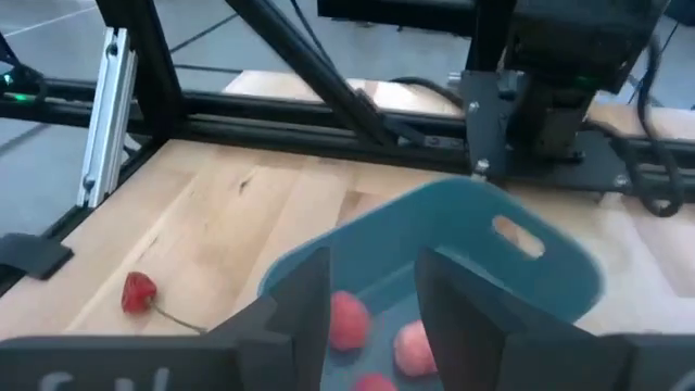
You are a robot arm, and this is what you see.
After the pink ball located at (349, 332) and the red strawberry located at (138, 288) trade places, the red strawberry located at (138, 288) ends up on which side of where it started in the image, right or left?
right
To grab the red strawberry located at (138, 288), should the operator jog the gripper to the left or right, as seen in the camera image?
left
